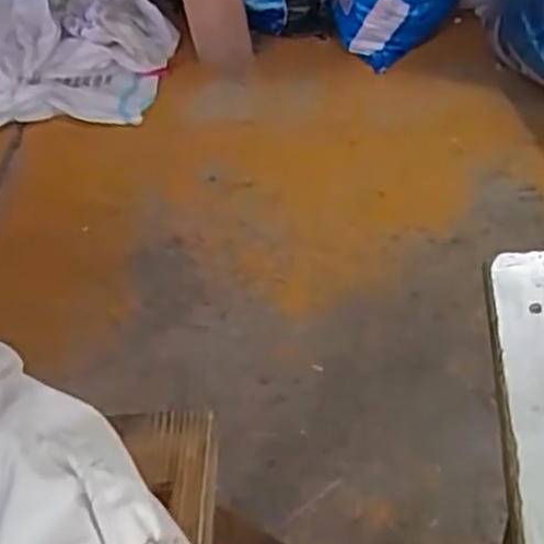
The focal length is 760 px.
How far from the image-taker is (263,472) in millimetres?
1238

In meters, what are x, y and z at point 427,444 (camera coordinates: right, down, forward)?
(0.264, 0.295, 1.258)

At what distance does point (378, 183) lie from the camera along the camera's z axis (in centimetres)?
161.4

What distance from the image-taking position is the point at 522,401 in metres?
0.447

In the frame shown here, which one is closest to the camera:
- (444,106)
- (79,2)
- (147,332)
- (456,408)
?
(456,408)

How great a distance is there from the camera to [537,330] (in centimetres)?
47.5

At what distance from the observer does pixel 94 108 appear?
195.6 centimetres

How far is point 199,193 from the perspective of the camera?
5.651 feet

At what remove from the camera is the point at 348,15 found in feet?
6.108

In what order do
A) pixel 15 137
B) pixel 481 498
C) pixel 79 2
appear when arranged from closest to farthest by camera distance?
pixel 481 498 → pixel 15 137 → pixel 79 2

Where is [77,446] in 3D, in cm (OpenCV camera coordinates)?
(-8.9, 8.2, 37.9)

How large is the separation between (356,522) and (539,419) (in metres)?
0.791

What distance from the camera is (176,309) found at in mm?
1522

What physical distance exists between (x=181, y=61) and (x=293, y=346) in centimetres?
89.0

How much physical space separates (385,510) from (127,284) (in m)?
0.722

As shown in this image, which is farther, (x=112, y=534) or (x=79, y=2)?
(x=79, y=2)

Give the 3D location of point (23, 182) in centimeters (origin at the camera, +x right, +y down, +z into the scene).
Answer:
(-55.8, -20.6, 188.9)

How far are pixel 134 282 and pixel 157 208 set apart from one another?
0.204 metres

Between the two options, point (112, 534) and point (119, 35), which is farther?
point (119, 35)

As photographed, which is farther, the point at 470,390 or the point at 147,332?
the point at 147,332

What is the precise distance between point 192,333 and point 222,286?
0.112 m

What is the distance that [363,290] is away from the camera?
1.516 metres

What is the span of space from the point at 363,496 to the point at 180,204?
0.804 metres
